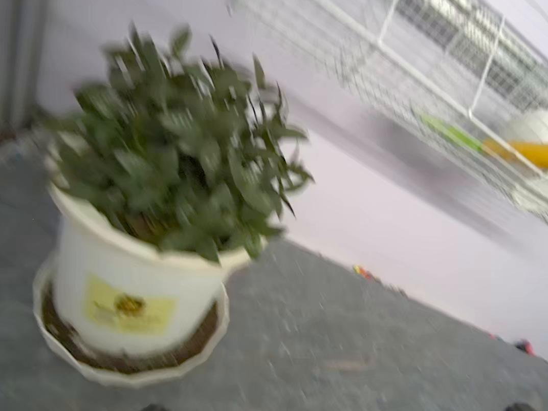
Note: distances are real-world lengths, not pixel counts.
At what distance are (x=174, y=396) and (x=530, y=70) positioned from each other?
1.784 feet

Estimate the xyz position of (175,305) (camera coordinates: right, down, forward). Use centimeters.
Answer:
(-7.7, 7.7, 29.3)

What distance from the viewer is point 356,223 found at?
23.38 inches

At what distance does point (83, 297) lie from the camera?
29.4 cm

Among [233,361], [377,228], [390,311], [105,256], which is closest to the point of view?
[105,256]

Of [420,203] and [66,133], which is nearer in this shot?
[66,133]

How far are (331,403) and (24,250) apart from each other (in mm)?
341

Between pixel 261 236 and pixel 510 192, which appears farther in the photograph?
pixel 510 192

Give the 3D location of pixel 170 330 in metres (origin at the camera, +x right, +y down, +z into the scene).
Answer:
(-0.088, 0.104, 0.318)

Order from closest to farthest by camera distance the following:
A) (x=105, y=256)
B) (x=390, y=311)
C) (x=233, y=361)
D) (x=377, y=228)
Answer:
(x=105, y=256) → (x=233, y=361) → (x=390, y=311) → (x=377, y=228)

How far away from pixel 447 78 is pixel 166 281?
41.3 cm

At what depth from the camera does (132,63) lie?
0.883 feet

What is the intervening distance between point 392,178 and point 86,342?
45.1 centimetres

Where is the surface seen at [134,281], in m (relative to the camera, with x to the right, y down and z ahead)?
(-0.097, 0.052, 0.266)

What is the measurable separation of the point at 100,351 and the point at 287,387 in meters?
0.184

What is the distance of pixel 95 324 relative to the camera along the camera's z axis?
30.3 centimetres

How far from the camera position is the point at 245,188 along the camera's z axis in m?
0.251

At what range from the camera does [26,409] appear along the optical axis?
0.900 feet

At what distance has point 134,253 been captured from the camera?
0.776 ft

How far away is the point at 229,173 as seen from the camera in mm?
257

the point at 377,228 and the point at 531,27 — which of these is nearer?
the point at 531,27

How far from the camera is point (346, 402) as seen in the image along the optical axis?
386mm

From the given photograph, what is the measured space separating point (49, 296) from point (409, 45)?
1.531 ft
